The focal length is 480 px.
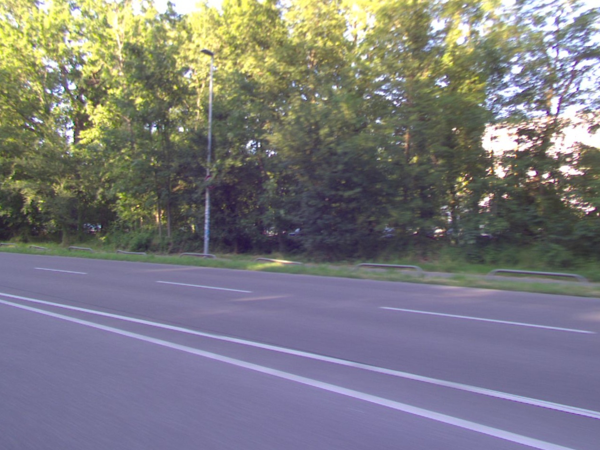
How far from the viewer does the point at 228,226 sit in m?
21.1

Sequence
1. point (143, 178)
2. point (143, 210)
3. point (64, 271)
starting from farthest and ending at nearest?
point (143, 210), point (143, 178), point (64, 271)

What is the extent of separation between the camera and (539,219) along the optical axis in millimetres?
14426

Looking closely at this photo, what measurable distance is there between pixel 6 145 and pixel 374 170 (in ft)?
88.4

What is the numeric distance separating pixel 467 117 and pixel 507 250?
469 centimetres

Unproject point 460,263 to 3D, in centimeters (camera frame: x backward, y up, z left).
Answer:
(-1482, -115, -497)

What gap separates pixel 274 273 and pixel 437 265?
5222 mm

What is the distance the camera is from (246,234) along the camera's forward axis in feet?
64.6

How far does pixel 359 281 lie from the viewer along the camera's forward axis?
1154 cm

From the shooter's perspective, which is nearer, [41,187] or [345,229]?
[345,229]

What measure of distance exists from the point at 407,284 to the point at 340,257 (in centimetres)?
672

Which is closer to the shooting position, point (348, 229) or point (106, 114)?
point (348, 229)

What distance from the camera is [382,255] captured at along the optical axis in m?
20.2

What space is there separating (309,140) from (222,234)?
6.76 m

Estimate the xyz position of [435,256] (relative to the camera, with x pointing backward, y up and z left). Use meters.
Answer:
(-16.02, -1.03, -4.55)

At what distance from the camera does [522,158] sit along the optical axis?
15.7 meters

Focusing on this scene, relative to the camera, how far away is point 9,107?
100 feet

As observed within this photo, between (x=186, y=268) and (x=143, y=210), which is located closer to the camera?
(x=186, y=268)

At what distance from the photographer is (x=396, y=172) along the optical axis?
54.7 feet

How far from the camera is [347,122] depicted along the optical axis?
1629 centimetres

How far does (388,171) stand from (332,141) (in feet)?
8.78

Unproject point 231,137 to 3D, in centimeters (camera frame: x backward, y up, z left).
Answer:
(-1737, 312, 250)

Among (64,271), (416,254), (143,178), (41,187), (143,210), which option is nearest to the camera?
(64,271)
